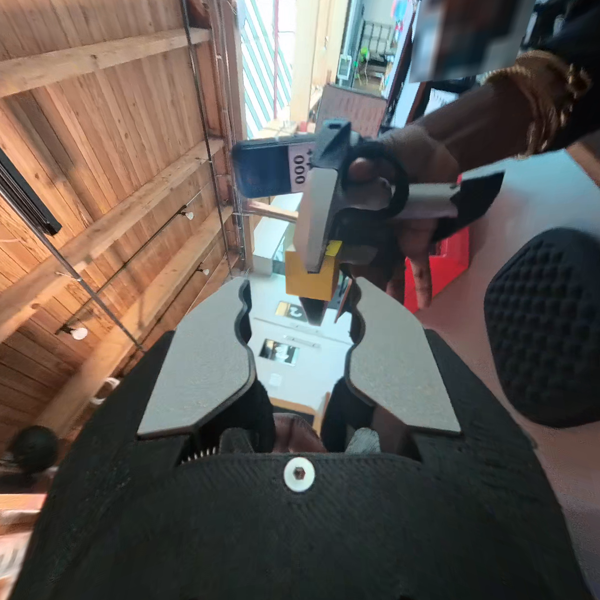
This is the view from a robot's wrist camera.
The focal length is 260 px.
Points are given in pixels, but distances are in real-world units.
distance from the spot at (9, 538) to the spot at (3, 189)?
2.47 metres.
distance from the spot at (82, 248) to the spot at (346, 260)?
3.14 metres.
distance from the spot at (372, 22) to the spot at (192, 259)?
5.30 metres.
